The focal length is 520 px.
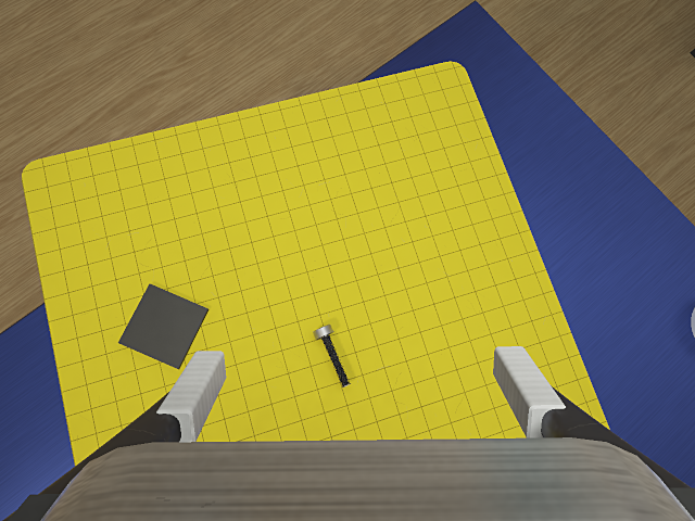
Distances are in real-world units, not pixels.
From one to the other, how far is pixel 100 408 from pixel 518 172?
388 millimetres

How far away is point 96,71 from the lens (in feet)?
4.33

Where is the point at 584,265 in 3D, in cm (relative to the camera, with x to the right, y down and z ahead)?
(20.0, 0.4, 43.6)

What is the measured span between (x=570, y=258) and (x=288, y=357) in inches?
9.81

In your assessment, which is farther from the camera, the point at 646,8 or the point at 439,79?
the point at 646,8

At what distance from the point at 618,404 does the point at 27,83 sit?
4.804 ft

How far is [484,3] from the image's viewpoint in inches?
57.12

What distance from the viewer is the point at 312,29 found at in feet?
4.57

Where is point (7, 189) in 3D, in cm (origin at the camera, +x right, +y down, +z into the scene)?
(-81.2, -17.0, 123.1)

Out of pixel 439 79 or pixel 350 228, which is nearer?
pixel 350 228

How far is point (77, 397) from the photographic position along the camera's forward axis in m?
0.38

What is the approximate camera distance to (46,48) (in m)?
1.32

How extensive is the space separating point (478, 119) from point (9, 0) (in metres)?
1.45

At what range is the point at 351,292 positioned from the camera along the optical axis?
1.363ft

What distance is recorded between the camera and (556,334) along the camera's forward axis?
1.375ft

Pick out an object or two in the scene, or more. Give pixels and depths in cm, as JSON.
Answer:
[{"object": "bolt", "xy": [331, 351], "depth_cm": 39.4}, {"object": "tile", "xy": [163, 326], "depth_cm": 39.5}]

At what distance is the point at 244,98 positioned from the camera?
1.33 metres

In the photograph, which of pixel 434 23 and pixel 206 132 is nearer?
pixel 206 132
